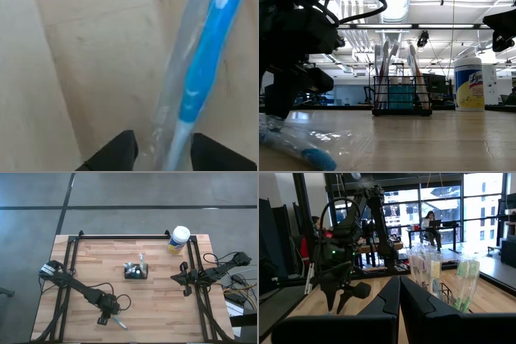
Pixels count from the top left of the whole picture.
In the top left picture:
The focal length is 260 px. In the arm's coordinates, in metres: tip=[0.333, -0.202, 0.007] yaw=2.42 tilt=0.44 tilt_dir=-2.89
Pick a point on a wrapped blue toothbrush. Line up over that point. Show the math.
Wrapped blue toothbrush: pixel (204, 78)
Going straight down, the gripper lands at: (148, 137)
Gap right in the picture ≈ 0.025 m
Gap up in the picture ≈ 0.029 m
Picture right, in the arm's axes = (cos(yaw), sin(yaw)) = (cos(2.42), sin(2.42)) = (-0.751, 0.661)
Picture up, in the arm's axes = (-sin(yaw), cos(yaw)) = (-0.661, -0.751)
Move = gap right · picture right + gap up · picture up = 0.025 · (-0.751, 0.661) + 0.029 · (-0.661, -0.751) = (-0.038, -0.005) m
New position = tip + move = (0.333, -0.202) + (-0.038, -0.005) = (0.295, -0.207) m
Length of the move = √((-0.038)² + (-0.005)²) = 0.038 m
Lined up before the move (within 0.02 m)? 0.038 ≥ 0.02, so no
